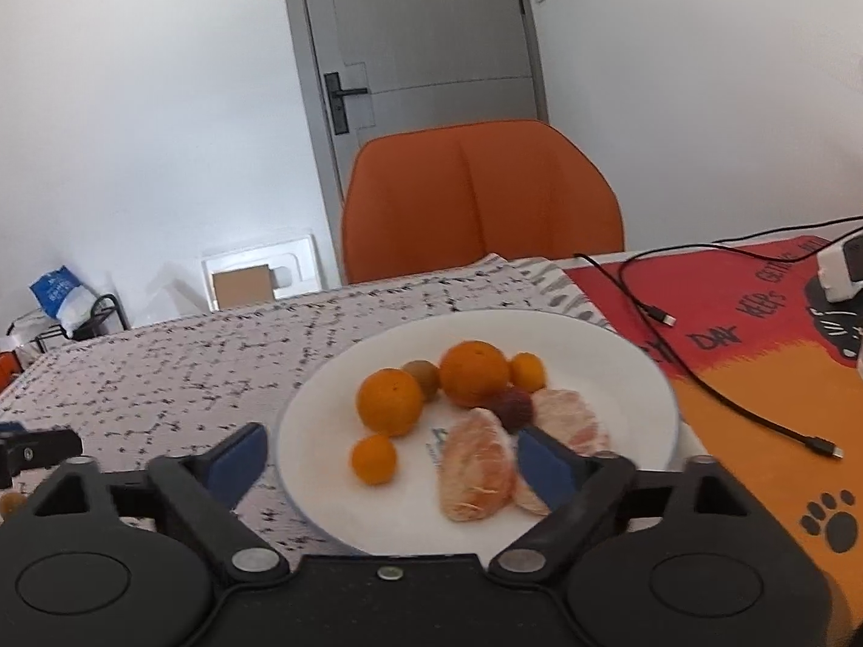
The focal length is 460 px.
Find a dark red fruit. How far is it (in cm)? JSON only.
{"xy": [512, 409], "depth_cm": 23.3}
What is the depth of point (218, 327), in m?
0.476
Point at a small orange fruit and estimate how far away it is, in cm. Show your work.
Location: (375, 459)
Edge pixels: (350, 460), (397, 460)
Size in pixels = 397 − 350 = 47 px
Actual size ≈ 2.4 cm
Distance from the camera = focal length × actual size / size in pixels = 460 × 2.4 / 47 = 23.5 cm
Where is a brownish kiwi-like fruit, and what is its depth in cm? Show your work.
Location: (421, 377)
Edge pixels: (414, 361), (437, 392)
Size in pixels = √((437 − 414)² + (392 − 361)²) = 39 px
Actual size ≈ 2.4 cm
Distance from the camera = focal length × actual size / size in pixels = 460 × 2.4 / 39 = 28.3 cm
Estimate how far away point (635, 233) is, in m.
1.124
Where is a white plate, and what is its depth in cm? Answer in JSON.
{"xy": [620, 358], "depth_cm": 23.8}
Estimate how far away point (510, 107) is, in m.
1.526
